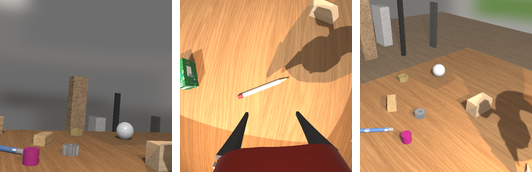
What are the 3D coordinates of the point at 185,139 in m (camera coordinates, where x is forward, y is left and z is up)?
(0.275, 0.260, -0.176)

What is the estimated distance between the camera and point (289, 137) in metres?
0.271

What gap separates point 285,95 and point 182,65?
0.871 feet

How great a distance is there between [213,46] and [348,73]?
0.396 meters

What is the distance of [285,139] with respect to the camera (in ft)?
0.887

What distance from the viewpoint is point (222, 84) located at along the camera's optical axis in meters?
0.278

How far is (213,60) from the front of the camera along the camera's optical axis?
0.281m

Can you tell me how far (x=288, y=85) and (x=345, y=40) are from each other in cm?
24.0

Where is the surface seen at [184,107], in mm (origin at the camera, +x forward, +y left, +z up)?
(279, 244, -66)

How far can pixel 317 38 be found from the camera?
278mm

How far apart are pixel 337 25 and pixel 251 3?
277mm

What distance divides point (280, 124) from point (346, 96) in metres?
0.207

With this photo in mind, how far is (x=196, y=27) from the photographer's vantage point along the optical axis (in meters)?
0.286

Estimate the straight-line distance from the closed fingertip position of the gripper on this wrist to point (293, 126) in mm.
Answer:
151

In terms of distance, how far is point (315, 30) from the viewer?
0.278 m

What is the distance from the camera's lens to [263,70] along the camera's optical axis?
0.277m

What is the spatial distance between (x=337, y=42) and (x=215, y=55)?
13.90 inches

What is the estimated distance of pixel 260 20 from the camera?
282 mm

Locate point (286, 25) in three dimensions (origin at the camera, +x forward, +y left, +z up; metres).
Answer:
(0.280, -0.058, 0.166)
